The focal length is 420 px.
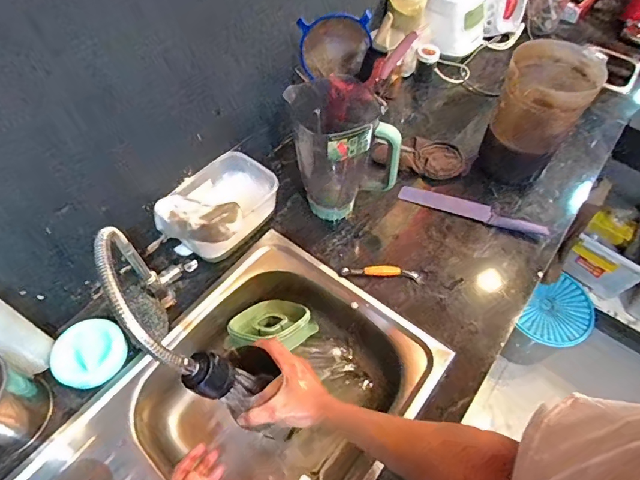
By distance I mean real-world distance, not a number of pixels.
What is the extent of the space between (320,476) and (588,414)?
444 mm

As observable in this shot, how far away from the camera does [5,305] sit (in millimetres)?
590

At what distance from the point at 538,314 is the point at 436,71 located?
84.7 centimetres

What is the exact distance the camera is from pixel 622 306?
1.435 metres

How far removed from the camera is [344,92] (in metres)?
0.774

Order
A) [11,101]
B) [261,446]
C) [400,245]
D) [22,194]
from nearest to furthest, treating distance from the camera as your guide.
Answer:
[11,101]
[22,194]
[261,446]
[400,245]

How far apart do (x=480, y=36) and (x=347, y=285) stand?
0.837 meters

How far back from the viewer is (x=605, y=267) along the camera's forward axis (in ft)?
4.450

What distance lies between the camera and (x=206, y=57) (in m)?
0.680

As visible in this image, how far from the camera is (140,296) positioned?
0.684 m

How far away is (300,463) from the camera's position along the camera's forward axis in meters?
0.701

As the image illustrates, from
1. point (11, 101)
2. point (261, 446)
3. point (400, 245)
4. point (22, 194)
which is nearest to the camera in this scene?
point (11, 101)

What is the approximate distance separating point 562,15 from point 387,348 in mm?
1137

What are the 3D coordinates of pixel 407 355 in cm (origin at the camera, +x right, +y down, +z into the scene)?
(14.6, 19.1, 69.2)

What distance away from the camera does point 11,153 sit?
532mm

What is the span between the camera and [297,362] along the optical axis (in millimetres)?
578

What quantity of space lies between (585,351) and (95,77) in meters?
1.807

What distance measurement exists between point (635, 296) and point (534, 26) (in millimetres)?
938

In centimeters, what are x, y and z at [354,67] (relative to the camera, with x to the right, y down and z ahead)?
(6.6, -32.6, 79.5)

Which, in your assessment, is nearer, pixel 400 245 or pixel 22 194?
pixel 22 194

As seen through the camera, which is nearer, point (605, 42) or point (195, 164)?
point (195, 164)

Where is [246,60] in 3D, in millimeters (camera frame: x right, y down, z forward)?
(-128, -316, 749)

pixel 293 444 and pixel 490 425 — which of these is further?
pixel 490 425
